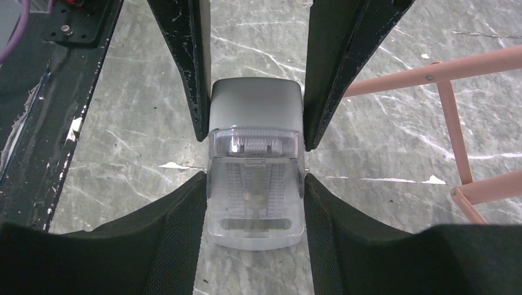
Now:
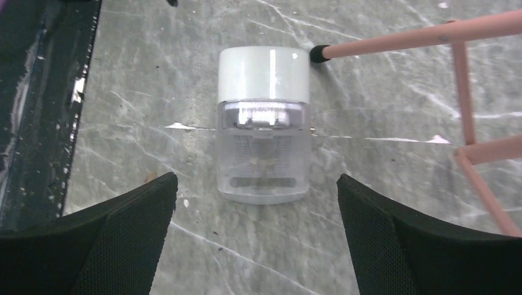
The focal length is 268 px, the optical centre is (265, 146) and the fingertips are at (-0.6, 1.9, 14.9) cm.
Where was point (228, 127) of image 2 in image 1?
[219, 155]
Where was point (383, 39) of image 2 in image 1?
[372, 80]
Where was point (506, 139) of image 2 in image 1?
[502, 175]
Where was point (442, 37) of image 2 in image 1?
[429, 77]
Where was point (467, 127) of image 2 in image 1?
[462, 166]
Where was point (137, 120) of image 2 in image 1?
[130, 159]
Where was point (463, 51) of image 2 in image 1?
[451, 90]
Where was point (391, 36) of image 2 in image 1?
[380, 78]
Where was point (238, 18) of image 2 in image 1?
[235, 64]
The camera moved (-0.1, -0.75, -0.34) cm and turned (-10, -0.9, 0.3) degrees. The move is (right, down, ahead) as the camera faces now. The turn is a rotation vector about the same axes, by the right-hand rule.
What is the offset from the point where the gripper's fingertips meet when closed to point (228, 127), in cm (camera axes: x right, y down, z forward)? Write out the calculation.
In image 1: (219, 155)
Lens distortion: small
Corrected for the turn = (219, 155) rotated by (10, 0.9, -0.3) degrees = (223, 108)
Shift in y = 108 − 127 = -19 px
Pixels from centre = 108 − 146 = -38 px
Depth = (focal length × move down − pixels from centre × move ahead) / shift = (268 × (-0.75) − (-38) × (-0.34)) / (-19) = (-201 − 12.92) / (-19) = -213.92 / (-19) = 11.3 cm
Right of the camera = (x − centre x) × depth / focal length = (228 − 265) × 11.3 / 268 = -1.6 cm
Down from the camera = (y − centre y) × depth / focal length = (127 − 146) × 11.3 / 268 = -0.8 cm
From the fingertips = (right, down, depth) − fingertips = (-1.6, -0.8, 11.3) − (-0.6, 1.9, 14.9) = (-1.0, -2.7, -3.6) cm
Between the fingers? no
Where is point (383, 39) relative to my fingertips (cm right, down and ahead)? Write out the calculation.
In image 1: (372, 80)
Lens distortion: small, but there's too little parallax to triangulate reliably
Depth ≈ 22.2 cm
Right of the camera ≈ 9.9 cm
Down from the camera ≈ -9.0 cm
From the fingertips = (right, down, depth) − fingertips = (9.9, -9.0, 22.2) − (-0.6, 1.9, 14.9) = (10.5, -10.9, 7.3) cm
Between the fingers? no
